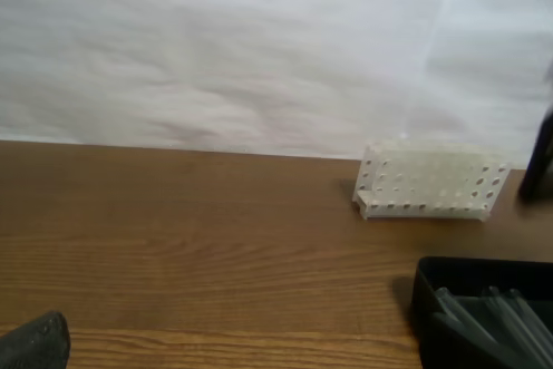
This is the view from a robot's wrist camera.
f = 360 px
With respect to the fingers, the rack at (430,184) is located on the right.
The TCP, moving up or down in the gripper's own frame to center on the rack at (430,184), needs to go 10.8 cm down.
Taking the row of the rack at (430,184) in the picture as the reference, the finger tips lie below it.
